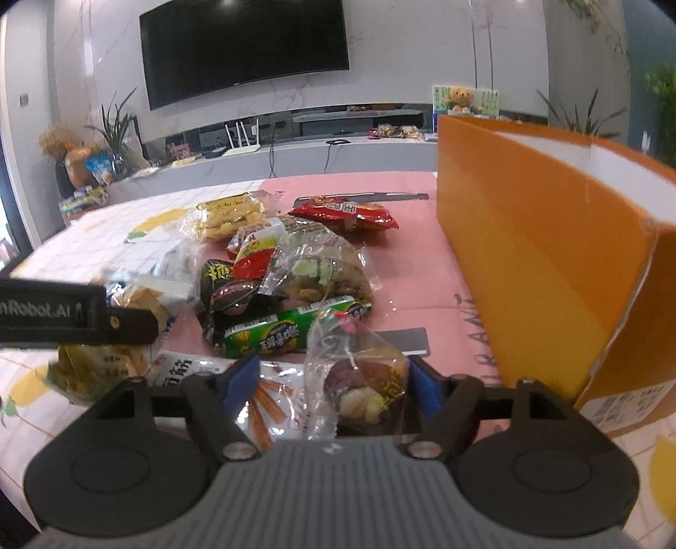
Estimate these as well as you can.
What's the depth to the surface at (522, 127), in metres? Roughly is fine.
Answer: Depth: 0.26 metres.
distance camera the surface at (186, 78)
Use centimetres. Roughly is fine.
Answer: 134 centimetres or so.
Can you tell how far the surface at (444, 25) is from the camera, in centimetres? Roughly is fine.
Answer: That's 116 centimetres.
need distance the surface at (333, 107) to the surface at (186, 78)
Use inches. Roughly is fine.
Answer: About 34 inches, straight-line.
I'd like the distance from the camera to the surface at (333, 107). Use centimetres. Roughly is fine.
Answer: 151 centimetres.
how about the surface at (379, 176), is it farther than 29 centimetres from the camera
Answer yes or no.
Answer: Yes
